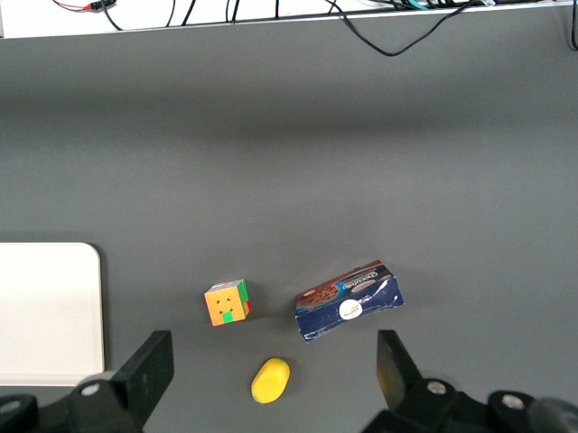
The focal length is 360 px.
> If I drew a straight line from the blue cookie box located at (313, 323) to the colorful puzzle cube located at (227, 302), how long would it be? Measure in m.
~0.142 m
